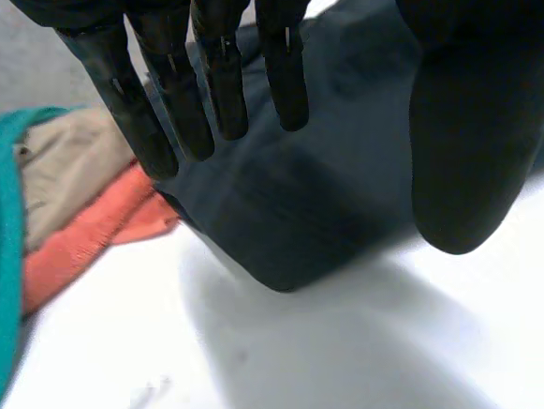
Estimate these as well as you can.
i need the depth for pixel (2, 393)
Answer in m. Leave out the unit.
0.218
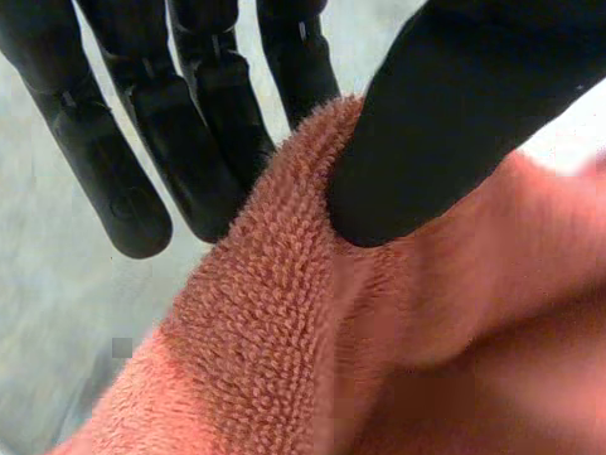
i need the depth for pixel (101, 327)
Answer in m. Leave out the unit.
0.476
